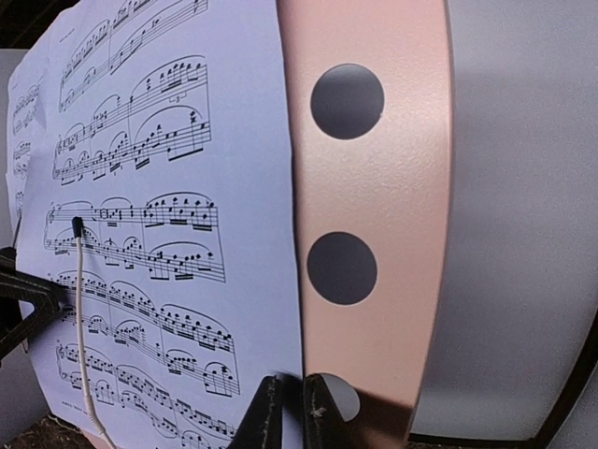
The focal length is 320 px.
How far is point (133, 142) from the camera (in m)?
0.118
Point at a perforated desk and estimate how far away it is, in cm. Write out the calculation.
Location: (374, 168)
Endpoints: (296, 227), (448, 217)
Span in the image = sqrt((448 - 296)^2 + (227 - 217)^2) = 152 px
True span ≈ 3.8 cm
Depth = focal length * true span / span in the image = 320 * 3.8 / 152 = 8.0 cm
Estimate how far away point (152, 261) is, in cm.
12.0
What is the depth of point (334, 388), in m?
0.084
